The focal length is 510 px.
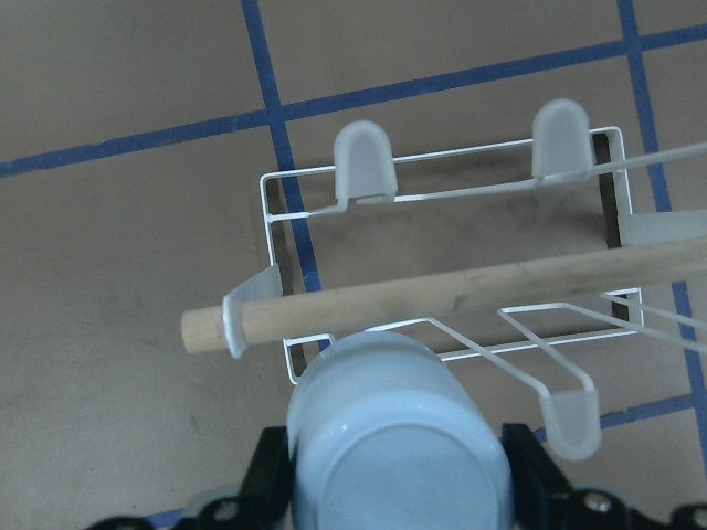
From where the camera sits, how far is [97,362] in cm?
32.3

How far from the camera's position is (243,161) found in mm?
321

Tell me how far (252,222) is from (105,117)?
0.110m

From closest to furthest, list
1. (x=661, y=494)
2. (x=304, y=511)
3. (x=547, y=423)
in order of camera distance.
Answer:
1. (x=304, y=511)
2. (x=547, y=423)
3. (x=661, y=494)

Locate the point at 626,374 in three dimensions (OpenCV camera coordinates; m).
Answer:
(0.179, 0.072, 0.338)

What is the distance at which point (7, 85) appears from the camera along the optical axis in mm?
312

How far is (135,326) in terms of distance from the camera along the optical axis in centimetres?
32.3

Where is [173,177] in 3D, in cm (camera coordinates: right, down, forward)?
(-11.3, -5.5, 31.9)

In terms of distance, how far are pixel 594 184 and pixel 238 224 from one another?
229mm

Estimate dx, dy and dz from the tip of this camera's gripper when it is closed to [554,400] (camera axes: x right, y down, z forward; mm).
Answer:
(57, -10, 19)

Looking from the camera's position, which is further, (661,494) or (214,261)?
(661,494)

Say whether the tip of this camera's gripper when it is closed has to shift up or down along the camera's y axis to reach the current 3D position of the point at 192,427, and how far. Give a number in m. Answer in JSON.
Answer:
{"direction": "down", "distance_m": 0.046}

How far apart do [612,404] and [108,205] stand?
34.8 centimetres

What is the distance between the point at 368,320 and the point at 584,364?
9.36 inches

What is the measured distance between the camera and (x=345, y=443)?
0.135 meters

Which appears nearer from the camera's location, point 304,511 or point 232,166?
point 304,511

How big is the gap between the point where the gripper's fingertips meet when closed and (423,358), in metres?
0.031

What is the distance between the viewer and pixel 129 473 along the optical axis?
327mm

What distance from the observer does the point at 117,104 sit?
0.316 metres

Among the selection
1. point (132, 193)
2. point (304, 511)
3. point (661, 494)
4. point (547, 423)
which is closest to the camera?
point (304, 511)

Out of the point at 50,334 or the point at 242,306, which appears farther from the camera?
the point at 50,334

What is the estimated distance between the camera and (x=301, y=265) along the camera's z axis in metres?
0.325

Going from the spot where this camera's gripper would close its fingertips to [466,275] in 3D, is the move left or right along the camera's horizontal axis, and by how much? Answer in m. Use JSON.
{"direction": "right", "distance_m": 0.022}

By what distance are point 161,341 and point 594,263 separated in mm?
262

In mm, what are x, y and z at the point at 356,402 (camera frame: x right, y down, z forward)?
(0, 37, 139)

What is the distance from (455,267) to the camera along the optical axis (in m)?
0.329

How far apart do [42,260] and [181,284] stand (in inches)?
3.41
